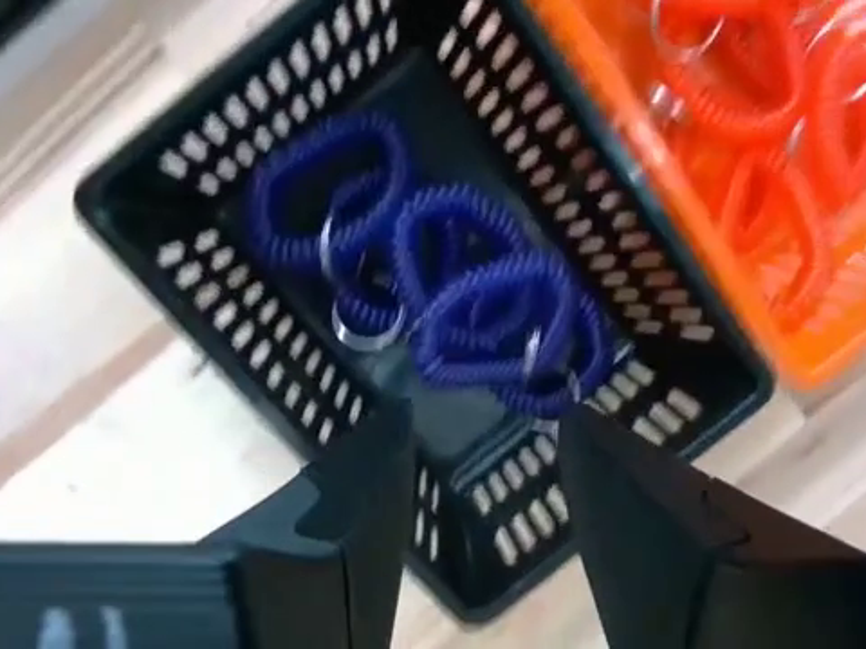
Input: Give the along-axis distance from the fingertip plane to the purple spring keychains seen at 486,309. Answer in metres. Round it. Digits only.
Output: 0.07
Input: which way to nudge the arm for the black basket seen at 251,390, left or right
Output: left
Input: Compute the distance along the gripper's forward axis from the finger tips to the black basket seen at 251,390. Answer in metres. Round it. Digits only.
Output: 0.03
